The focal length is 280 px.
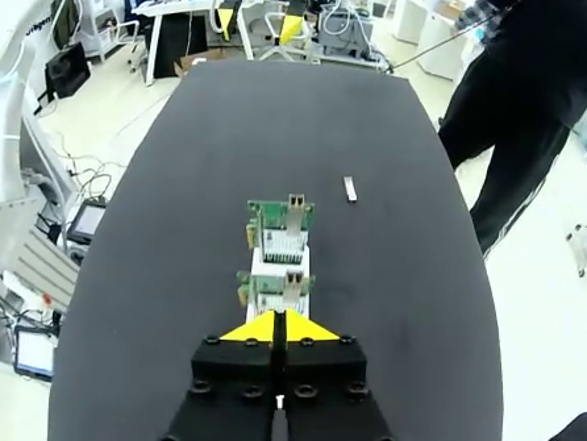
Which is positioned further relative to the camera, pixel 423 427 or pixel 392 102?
pixel 392 102

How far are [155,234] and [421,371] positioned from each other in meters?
0.441

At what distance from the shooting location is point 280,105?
605mm

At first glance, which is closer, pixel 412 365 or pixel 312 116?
pixel 412 365

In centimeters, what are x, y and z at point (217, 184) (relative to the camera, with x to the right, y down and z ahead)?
(-13.0, -6.1, 46.5)

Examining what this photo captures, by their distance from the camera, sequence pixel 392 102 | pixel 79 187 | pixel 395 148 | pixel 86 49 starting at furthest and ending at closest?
pixel 86 49
pixel 79 187
pixel 392 102
pixel 395 148

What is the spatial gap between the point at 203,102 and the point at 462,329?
0.708 metres

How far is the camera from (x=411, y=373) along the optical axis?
30.6 centimetres

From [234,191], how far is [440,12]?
10.530 feet

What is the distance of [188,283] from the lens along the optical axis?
0.364 meters

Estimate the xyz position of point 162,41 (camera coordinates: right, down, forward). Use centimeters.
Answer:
(-112.7, -153.8, 183.6)

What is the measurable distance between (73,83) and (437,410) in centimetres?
357.0

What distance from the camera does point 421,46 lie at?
8.425ft

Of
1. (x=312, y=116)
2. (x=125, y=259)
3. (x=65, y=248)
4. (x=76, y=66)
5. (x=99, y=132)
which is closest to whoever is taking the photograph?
(x=125, y=259)

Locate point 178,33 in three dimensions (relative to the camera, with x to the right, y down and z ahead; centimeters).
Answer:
(-96.0, -155.8, 179.2)

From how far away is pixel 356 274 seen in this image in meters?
0.386

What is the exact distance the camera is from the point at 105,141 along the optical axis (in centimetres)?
163.5

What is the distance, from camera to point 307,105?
610mm

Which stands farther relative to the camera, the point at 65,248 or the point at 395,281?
the point at 65,248

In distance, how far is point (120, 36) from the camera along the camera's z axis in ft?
6.613

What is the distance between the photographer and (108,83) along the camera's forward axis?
6.975 feet

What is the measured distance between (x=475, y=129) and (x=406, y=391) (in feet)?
2.913

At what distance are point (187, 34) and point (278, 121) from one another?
79.14 inches
